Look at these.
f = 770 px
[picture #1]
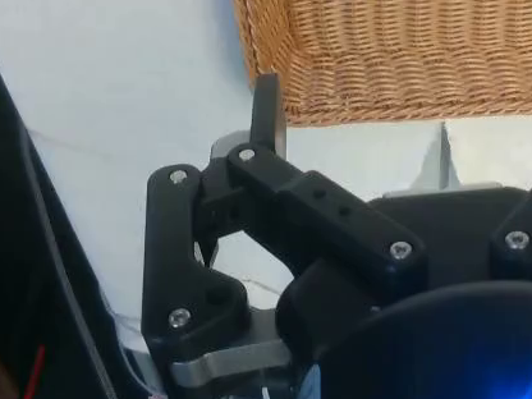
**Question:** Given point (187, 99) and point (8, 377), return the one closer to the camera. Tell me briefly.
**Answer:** Point (187, 99) is closer.

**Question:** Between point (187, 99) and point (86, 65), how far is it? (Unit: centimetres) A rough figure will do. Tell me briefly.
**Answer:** 9 cm or so.

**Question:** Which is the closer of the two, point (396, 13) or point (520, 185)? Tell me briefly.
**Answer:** Closer: point (396, 13)

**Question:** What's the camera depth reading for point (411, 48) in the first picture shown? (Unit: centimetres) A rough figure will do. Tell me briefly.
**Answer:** It's about 61 cm away.

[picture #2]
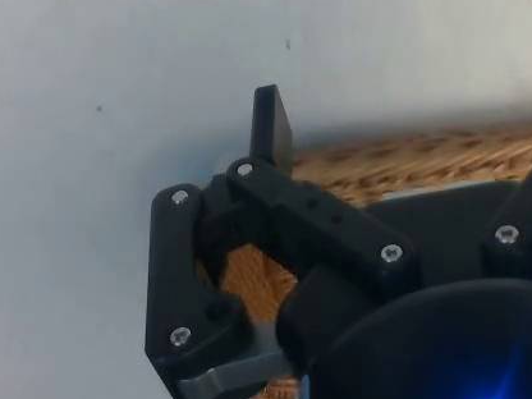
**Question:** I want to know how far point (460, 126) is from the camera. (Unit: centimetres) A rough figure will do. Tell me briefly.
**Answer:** Around 43 cm.

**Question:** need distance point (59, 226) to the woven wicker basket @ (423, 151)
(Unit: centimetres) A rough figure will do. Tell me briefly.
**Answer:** They're about 24 cm apart.

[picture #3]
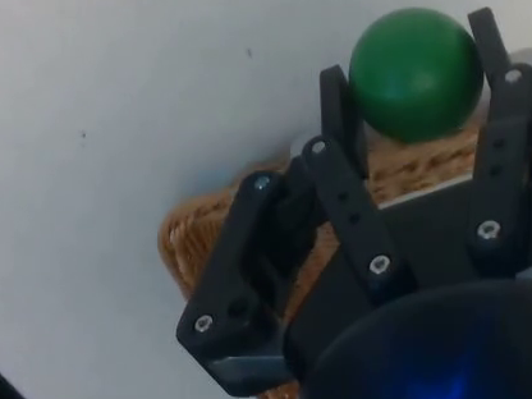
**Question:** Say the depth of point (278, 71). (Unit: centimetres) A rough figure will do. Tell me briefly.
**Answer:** That's 40 cm.

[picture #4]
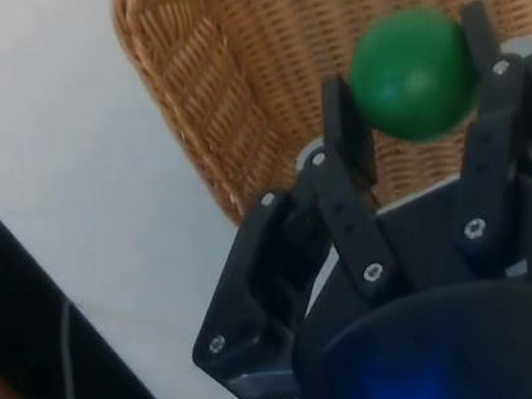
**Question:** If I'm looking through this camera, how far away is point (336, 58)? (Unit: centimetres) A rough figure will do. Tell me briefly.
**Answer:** I'd estimate 43 cm.

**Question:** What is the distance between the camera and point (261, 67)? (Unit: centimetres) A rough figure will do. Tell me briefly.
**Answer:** The depth is 45 cm.

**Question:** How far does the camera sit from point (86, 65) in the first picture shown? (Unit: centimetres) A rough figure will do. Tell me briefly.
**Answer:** 67 cm from the camera.

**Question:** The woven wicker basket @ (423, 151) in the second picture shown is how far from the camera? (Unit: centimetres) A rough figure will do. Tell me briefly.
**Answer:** Close to 40 cm.

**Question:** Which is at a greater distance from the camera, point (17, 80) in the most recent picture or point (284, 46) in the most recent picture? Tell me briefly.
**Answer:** Point (17, 80) in the most recent picture, by depth.

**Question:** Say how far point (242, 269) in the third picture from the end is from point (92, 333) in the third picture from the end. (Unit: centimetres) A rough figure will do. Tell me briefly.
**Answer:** Best guess: 16 cm.

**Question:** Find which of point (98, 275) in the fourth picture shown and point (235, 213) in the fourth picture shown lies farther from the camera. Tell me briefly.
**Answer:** Point (98, 275) in the fourth picture shown is more distant.

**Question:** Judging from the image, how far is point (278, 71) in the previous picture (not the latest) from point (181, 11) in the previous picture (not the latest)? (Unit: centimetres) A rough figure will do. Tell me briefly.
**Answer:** Roughly 6 cm in a straight line.

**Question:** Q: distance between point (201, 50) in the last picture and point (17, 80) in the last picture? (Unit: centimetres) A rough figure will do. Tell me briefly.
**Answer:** 15 cm or so.

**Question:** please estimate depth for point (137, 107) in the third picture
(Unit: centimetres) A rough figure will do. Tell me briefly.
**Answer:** I'd estimate 43 cm.

